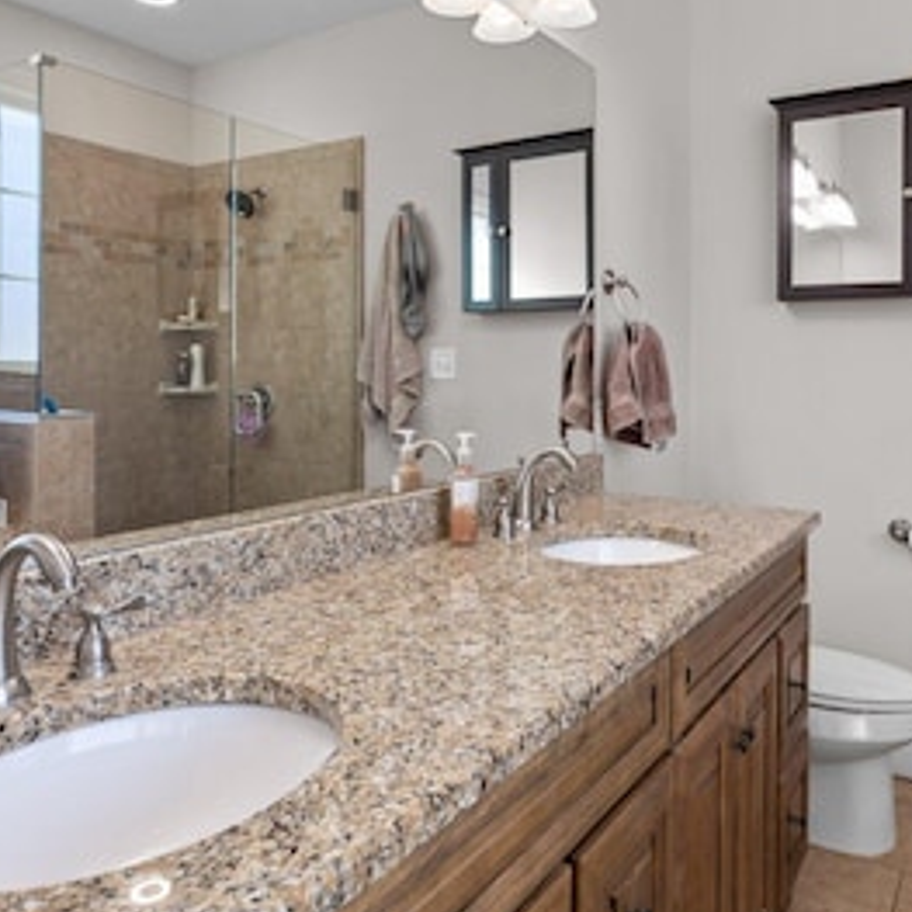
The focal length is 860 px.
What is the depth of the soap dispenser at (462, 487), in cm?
164.3
